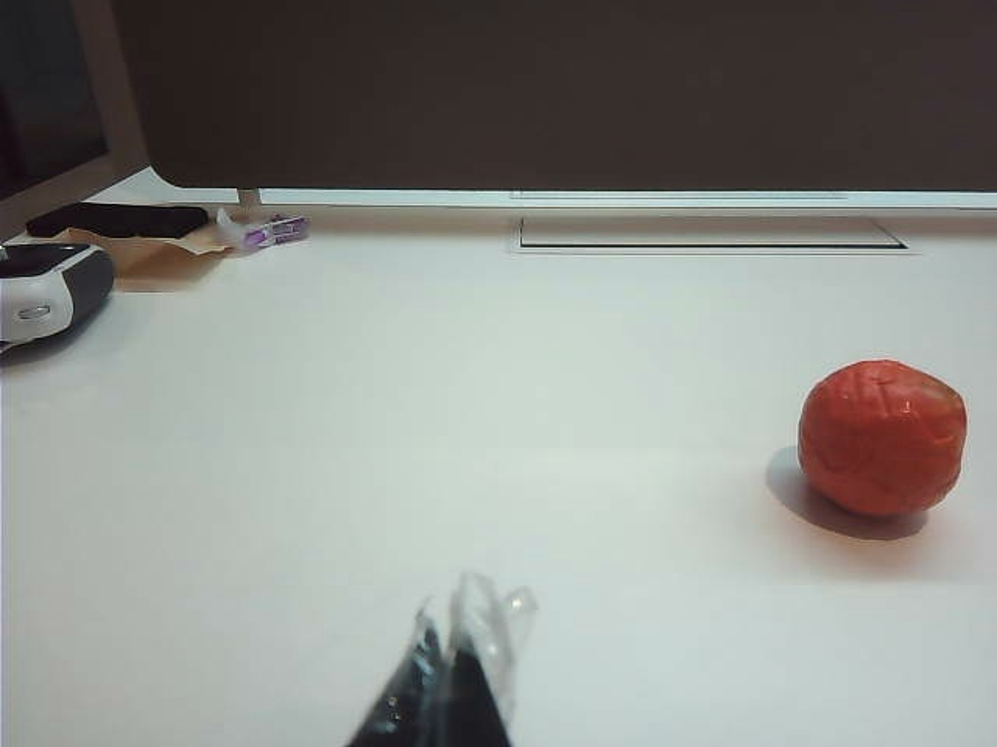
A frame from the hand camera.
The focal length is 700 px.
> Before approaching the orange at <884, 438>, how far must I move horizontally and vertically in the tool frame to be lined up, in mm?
Right by 172 mm, down by 98 mm
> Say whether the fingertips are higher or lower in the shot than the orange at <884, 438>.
Lower
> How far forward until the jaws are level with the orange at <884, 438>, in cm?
Roughly 19.9 cm
